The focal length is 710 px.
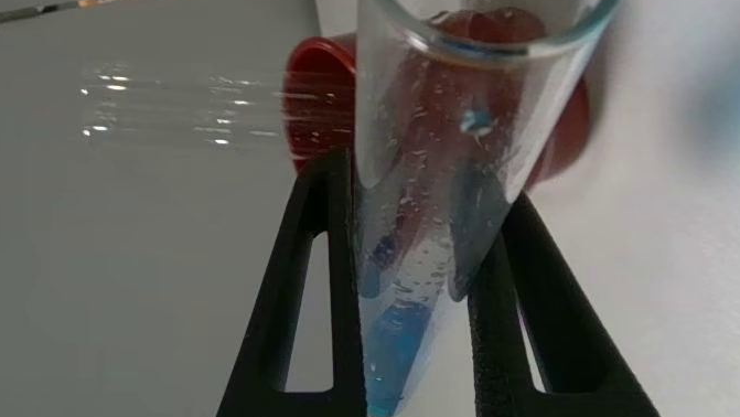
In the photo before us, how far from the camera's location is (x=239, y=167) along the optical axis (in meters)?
0.424

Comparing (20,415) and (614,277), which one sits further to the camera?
(20,415)

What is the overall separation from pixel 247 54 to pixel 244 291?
14.6cm

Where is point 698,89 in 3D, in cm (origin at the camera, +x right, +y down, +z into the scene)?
(10.2, -3.7, 22.5)

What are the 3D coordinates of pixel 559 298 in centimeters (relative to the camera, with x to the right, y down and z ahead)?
(2.5, 1.2, 9.6)

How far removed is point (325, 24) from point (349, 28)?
0.095 feet

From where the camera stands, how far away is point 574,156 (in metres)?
0.273

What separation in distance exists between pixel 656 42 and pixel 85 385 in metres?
0.348

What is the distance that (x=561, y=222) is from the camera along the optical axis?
0.978 feet

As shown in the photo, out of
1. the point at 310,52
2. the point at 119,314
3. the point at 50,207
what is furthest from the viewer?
the point at 119,314

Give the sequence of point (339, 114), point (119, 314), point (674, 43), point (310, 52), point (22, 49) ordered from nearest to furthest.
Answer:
point (674, 43)
point (310, 52)
point (339, 114)
point (22, 49)
point (119, 314)

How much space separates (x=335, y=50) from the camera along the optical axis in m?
0.231

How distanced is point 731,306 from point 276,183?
0.272 meters

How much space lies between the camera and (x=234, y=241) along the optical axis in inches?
17.10

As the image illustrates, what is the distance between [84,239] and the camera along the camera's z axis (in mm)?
388

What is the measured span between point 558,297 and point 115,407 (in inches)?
15.11

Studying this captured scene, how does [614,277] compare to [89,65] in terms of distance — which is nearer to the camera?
[614,277]

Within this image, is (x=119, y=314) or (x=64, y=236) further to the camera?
(x=119, y=314)

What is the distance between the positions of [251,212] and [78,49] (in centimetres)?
13.7

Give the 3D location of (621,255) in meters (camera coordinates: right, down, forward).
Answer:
(0.096, 0.018, 0.276)

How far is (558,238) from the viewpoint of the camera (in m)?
0.302

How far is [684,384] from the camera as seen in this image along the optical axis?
0.884 ft

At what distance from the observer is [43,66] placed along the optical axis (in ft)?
1.166
